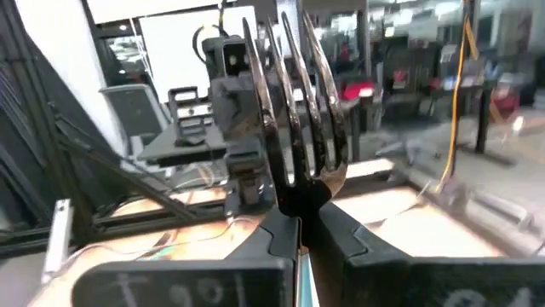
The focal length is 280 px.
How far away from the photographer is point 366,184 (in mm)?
685

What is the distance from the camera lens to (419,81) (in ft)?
7.186

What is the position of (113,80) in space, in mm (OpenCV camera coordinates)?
(-1926, -844, 3203)

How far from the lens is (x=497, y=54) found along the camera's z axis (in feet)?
13.288

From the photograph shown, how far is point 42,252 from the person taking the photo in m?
0.572

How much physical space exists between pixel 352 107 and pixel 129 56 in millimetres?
2564

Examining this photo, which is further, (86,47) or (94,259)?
(86,47)

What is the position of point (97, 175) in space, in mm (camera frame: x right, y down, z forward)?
(-372, 46, 563)

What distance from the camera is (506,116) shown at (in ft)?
11.649

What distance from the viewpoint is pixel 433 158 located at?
3013mm

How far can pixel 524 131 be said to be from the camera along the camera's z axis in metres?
3.377

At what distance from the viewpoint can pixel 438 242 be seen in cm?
46.6

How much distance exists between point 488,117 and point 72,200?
3500mm

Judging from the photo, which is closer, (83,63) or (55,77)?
(55,77)

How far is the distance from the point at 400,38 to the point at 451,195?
3528 mm

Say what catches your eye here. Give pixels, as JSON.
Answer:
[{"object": "black fork", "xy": [293, 111]}]

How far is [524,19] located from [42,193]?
20.129 feet

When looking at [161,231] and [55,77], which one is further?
[55,77]
